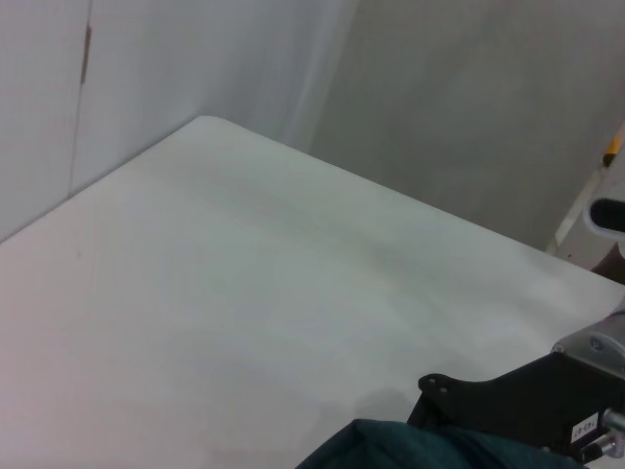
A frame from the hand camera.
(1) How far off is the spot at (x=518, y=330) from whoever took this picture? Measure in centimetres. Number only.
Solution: 58.1
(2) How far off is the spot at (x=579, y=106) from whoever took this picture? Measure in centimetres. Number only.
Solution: 130.9
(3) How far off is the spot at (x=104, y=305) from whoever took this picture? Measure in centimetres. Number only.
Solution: 44.1
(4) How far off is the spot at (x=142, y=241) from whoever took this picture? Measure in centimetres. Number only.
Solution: 50.9
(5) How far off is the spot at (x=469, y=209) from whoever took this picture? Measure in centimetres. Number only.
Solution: 142.4
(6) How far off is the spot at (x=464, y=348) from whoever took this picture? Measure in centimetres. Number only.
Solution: 53.6
